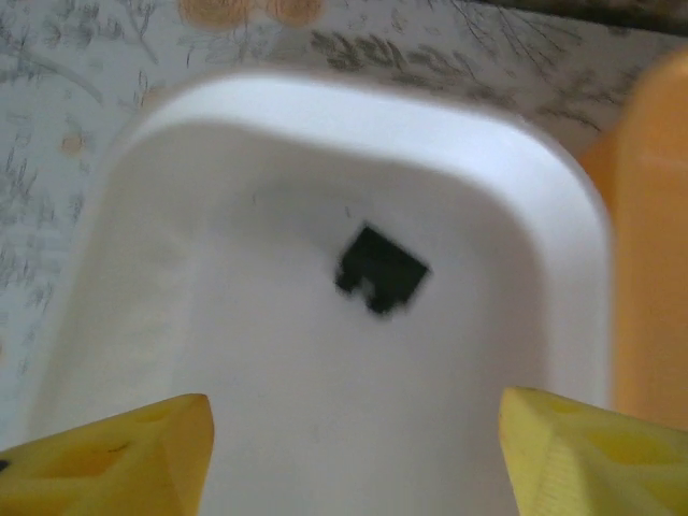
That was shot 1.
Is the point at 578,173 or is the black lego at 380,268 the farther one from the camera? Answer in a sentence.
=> It would be the black lego at 380,268.
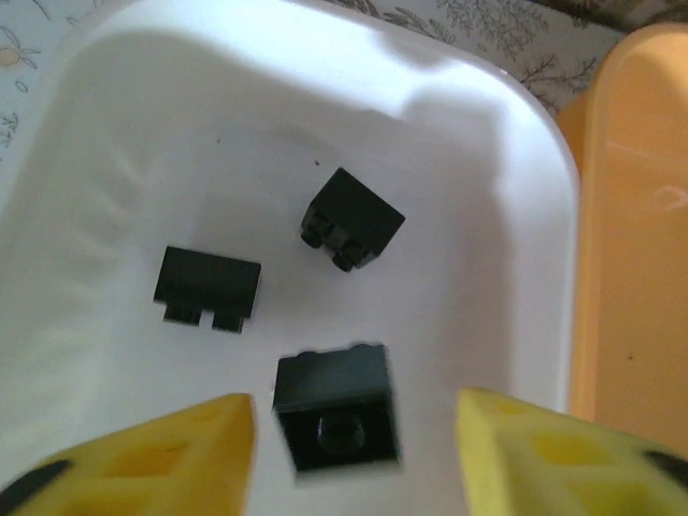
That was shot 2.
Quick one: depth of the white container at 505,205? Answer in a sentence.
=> It's 0.165 m away.
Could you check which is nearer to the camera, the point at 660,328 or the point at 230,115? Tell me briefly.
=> Going with the point at 230,115.
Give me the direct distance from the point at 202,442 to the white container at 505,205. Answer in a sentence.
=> They're about 0.139 m apart.
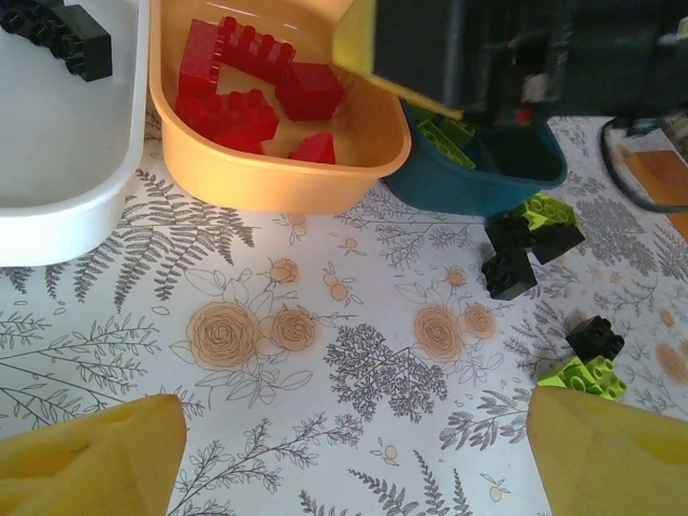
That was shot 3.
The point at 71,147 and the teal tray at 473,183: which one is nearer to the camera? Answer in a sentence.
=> Pretty sure it's the point at 71,147.
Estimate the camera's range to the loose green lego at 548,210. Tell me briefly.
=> Depth: 0.400 m.
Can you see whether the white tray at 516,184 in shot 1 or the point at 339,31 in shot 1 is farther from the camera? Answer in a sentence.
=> It's the point at 339,31 in shot 1.
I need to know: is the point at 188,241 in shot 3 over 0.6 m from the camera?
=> no
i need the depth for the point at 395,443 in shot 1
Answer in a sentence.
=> Its depth is about 0.172 m.
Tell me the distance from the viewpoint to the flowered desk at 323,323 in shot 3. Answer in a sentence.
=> I'd estimate 0.263 m.
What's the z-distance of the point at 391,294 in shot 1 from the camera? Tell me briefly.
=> Roughly 0.153 m from the viewpoint.
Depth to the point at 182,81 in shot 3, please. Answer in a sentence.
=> Its depth is about 0.281 m.
